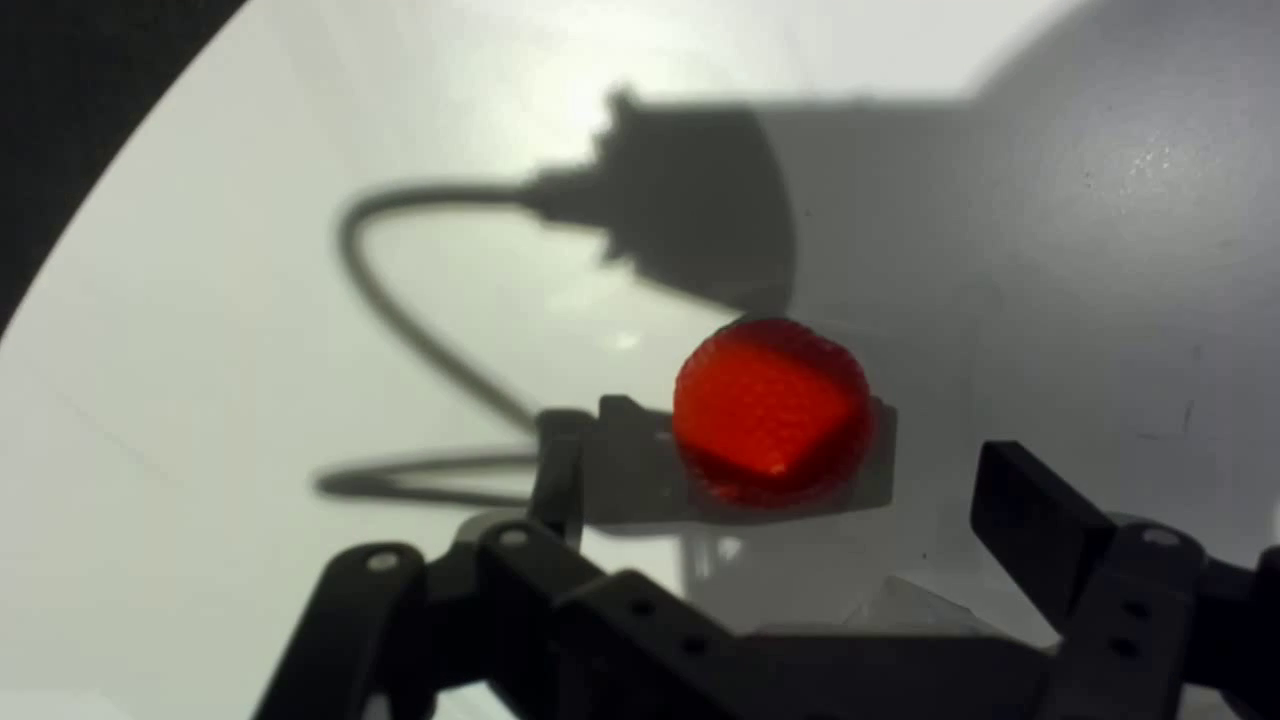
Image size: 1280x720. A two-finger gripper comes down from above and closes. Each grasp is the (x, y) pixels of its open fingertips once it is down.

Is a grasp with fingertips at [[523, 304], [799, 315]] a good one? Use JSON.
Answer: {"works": false, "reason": "finger_hits_object"}

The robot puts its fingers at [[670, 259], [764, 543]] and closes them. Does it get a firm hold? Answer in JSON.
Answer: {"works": true}

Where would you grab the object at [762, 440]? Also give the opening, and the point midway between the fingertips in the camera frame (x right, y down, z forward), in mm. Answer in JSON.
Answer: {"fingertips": [[634, 425], [901, 364]], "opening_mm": 68, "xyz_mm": [30, 8, 183]}

